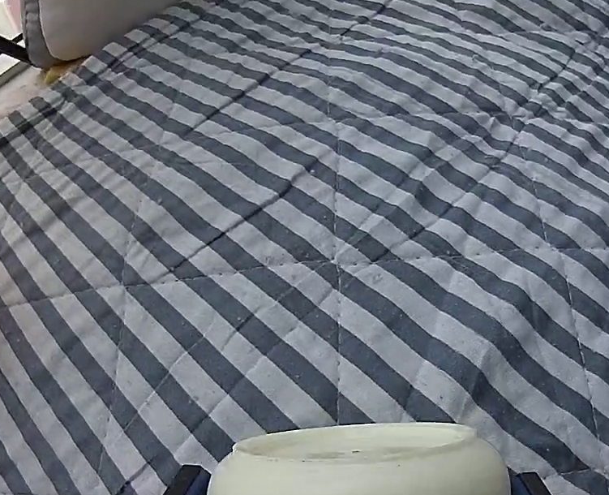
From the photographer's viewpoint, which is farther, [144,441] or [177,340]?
[177,340]

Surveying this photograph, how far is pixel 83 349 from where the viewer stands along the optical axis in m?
0.216

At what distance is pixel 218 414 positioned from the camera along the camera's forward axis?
0.617 ft

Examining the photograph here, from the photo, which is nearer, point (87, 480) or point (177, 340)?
point (87, 480)

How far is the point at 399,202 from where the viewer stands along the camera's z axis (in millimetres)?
243

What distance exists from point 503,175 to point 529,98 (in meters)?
0.077

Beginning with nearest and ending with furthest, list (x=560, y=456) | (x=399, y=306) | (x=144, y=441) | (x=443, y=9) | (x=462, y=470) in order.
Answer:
(x=462, y=470) < (x=560, y=456) < (x=144, y=441) < (x=399, y=306) < (x=443, y=9)

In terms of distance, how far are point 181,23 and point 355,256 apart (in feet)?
0.947

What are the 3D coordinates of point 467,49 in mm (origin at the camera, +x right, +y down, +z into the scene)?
(108, -142, 318)

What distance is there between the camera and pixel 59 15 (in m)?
0.379

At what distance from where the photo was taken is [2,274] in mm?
254

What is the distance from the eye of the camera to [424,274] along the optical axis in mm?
215

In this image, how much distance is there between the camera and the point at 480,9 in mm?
347

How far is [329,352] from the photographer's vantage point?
198 mm

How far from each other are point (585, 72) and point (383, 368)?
265mm

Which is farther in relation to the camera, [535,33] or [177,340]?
[535,33]

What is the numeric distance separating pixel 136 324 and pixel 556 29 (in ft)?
1.175

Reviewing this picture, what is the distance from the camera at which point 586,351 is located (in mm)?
181

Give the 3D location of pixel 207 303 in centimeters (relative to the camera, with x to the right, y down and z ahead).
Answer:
(-4.4, 2.4, 22.2)

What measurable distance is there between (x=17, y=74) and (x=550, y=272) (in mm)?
521

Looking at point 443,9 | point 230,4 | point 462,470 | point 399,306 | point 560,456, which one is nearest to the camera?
point 462,470

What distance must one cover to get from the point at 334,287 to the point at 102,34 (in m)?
0.345

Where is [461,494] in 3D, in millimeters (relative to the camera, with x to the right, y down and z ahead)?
(29, 46, 81)
